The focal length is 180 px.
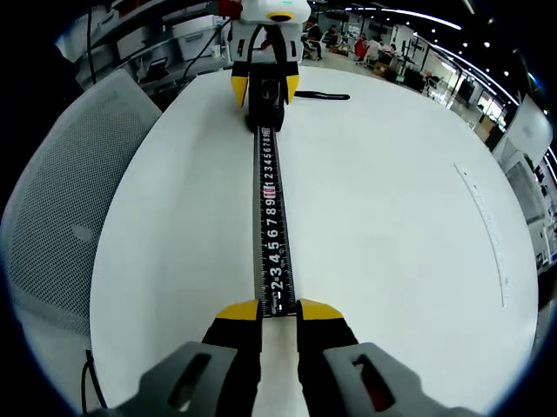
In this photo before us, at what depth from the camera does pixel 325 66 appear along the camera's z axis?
2856 millimetres

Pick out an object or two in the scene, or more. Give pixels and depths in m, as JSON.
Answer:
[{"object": "case", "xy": [265, 91], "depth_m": 0.188}, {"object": "blade", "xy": [271, 221], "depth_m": 0.148}]

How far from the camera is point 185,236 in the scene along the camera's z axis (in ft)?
0.505

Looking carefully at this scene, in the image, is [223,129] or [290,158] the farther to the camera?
[223,129]

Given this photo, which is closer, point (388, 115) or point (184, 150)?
point (184, 150)

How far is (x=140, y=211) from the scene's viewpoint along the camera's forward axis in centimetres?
16.5

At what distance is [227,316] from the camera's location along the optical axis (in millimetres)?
83

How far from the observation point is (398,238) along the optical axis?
0.160 meters

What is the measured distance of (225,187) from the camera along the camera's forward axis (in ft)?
0.602

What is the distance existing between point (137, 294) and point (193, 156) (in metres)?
0.174

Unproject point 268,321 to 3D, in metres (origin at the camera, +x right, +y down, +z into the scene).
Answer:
(-0.010, 0.081, 0.121)

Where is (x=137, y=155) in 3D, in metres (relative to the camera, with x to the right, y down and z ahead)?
(-0.229, -0.094, 0.215)

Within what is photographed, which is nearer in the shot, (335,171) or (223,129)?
(335,171)

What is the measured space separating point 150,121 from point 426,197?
0.496 metres

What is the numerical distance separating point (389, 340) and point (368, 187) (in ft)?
0.533

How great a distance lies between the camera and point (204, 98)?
0.995 feet

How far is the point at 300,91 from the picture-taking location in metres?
0.300

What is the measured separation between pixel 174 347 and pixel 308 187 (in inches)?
7.84
